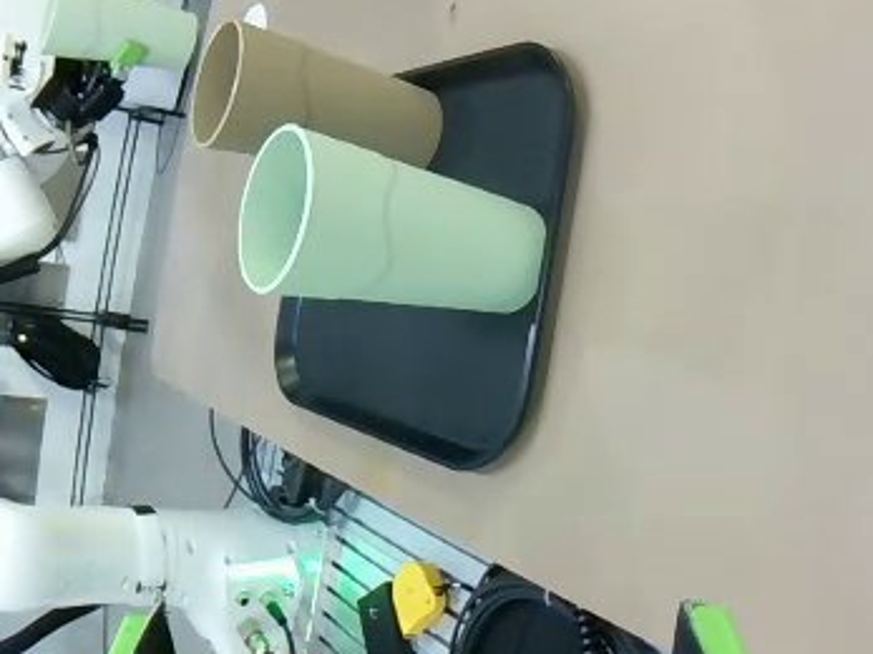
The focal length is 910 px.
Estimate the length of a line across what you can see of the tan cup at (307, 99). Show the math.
Physical size: about 17.1 cm
Edges: (196, 79), (441, 124)
Apparent size = sqrt((441 - 196)^2 + (124 - 79)^2) = 249 px
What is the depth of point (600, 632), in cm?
62.6
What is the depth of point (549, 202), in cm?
50.2
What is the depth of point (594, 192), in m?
0.489
